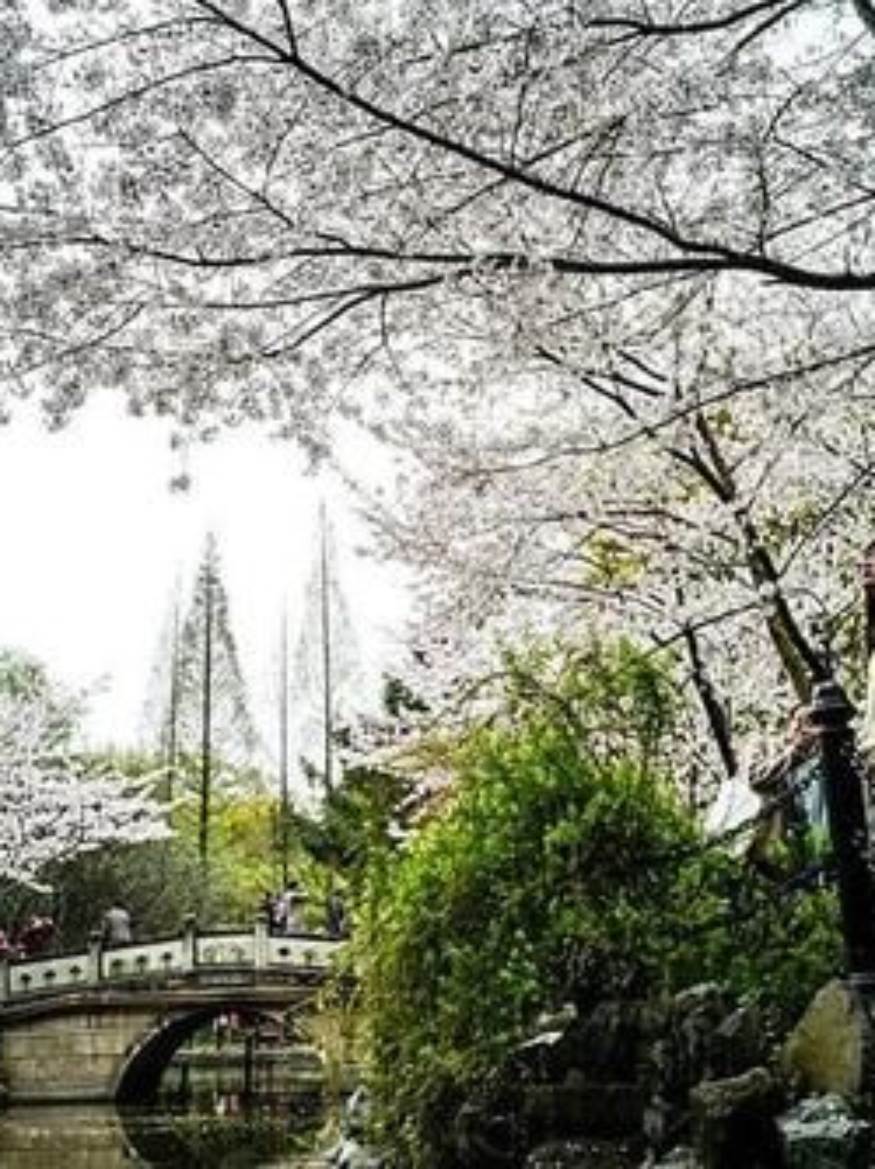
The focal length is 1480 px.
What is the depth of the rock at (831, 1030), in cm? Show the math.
Opposite edges: (836, 978), (836, 1095)
Real size ≈ 36.7 cm
Apparent size = 1095 - 978 = 117 px
Depth = focal length × real size / apparent size = 1480 × 36.7 / 117 = 464.2 cm
